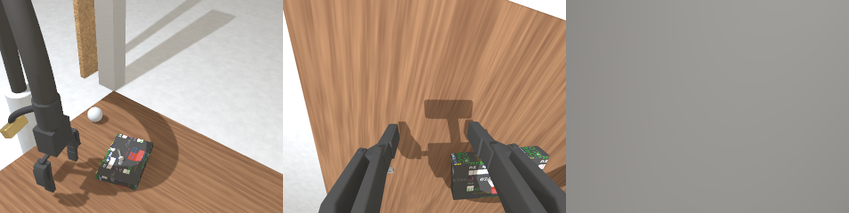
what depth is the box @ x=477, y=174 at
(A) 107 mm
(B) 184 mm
(B) 184 mm
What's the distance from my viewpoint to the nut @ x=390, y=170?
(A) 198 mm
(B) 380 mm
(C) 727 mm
(A) 198 mm
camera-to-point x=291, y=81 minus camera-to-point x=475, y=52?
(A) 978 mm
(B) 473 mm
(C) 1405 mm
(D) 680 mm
(D) 680 mm
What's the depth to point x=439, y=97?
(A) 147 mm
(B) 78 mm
(A) 147 mm
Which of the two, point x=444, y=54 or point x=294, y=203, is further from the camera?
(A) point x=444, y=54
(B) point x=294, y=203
(B) point x=294, y=203
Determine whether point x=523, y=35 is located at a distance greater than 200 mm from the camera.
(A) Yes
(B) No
(B) No
